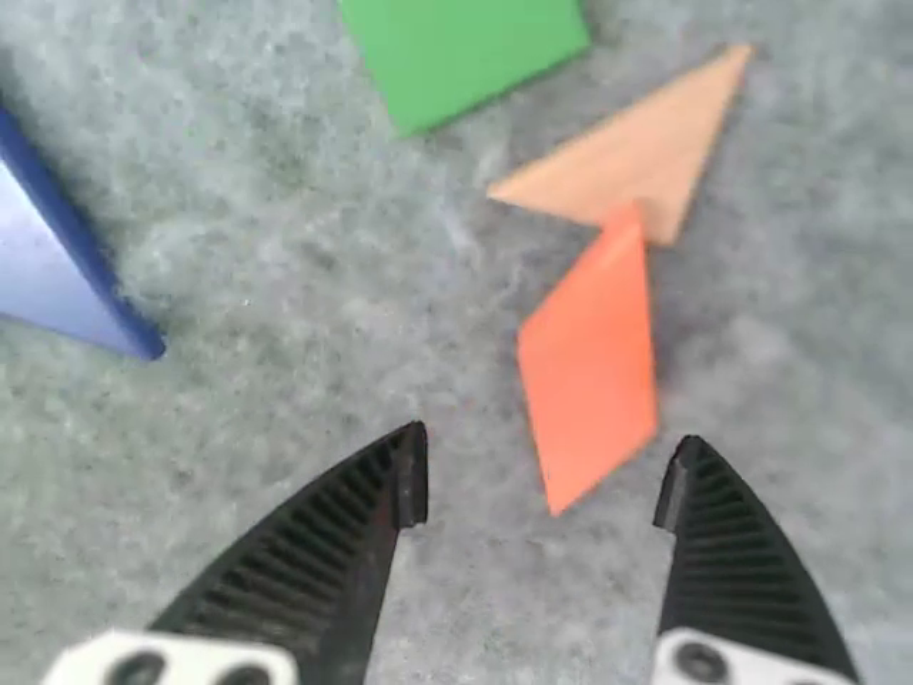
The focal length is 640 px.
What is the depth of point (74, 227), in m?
0.136
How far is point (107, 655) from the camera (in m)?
0.071
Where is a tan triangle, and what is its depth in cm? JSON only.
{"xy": [635, 150], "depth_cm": 12.4}
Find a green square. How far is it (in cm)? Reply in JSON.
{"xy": [464, 43], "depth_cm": 11.3}
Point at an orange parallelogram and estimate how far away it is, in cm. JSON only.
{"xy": [592, 364], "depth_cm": 13.8}
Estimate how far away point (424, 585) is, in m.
0.180
